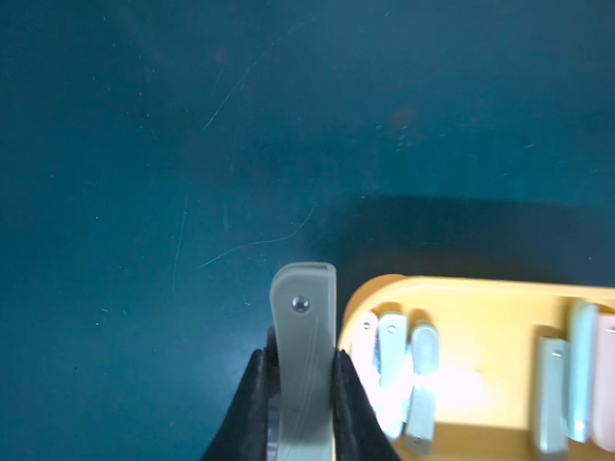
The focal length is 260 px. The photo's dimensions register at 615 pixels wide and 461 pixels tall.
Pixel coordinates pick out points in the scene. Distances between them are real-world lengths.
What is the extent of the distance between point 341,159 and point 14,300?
1.013ft

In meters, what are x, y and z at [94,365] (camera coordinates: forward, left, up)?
(0.226, 0.186, -0.110)

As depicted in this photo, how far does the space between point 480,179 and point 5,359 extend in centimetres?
43.3

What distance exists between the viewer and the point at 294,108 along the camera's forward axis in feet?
0.688

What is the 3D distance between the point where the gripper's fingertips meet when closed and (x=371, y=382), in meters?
0.134

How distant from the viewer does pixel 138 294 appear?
22.2cm

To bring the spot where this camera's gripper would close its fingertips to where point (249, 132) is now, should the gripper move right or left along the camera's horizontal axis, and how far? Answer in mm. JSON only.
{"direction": "left", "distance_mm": 48}

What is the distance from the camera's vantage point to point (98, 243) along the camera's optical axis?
222mm

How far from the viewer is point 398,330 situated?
0.667ft

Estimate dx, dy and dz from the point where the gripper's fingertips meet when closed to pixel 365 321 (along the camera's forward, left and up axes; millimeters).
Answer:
(107, -46, -18)

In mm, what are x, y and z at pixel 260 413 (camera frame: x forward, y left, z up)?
(69, 13, -45)

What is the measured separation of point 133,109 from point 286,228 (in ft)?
0.528

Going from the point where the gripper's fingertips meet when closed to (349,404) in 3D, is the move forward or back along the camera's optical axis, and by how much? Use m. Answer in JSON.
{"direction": "back", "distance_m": 0.027}

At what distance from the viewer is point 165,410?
22.5 cm

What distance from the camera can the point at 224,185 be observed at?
8.44 inches

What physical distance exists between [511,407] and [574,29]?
0.282 m

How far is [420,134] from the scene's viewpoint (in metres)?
0.206

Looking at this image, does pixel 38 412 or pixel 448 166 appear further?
pixel 38 412

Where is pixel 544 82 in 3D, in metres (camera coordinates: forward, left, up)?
(0.201, -0.185, 0.109)

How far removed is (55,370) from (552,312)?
1.375 feet

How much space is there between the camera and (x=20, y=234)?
225 millimetres

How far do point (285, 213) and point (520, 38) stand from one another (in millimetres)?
225

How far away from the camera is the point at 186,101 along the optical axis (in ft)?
0.700

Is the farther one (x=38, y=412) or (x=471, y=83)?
(x=38, y=412)
